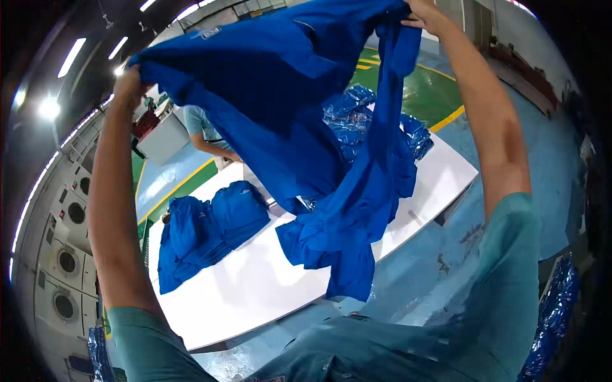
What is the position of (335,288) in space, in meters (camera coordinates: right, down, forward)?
(0.154, 0.387, 0.859)

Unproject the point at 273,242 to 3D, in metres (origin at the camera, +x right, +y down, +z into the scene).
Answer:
(-0.160, 0.188, 1.016)

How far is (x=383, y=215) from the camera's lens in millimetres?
680

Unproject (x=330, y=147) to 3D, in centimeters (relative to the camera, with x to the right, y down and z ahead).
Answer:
(9.6, -20.8, 66.1)

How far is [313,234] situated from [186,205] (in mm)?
725

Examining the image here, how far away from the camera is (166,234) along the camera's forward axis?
1.046m

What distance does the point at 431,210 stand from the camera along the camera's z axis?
0.855m

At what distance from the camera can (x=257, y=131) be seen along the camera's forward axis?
523 millimetres

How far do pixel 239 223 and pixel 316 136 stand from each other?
61.0cm

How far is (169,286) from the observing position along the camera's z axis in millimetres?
1088

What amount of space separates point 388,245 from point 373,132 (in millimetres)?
550

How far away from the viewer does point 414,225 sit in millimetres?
841

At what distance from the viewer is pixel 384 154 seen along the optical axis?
1.784ft

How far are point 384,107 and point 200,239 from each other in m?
0.986

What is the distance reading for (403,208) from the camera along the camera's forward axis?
91.1 centimetres

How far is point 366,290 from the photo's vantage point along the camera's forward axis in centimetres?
82.3
